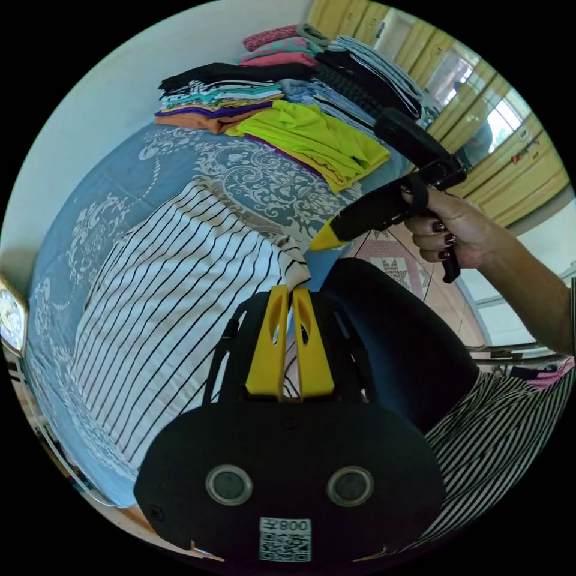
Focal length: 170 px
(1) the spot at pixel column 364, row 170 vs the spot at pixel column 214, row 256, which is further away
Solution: The spot at pixel column 364, row 170.
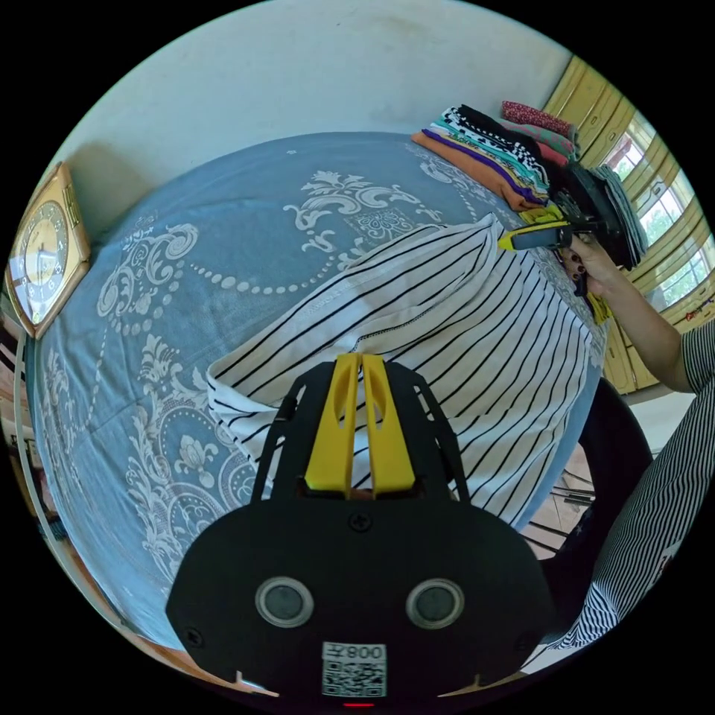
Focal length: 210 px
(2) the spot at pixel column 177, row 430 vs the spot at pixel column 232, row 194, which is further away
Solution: The spot at pixel column 232, row 194.
